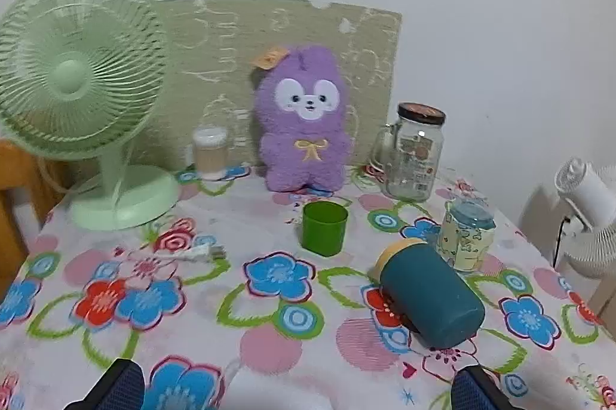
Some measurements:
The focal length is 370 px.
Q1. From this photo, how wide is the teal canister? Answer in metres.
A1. 0.067 m

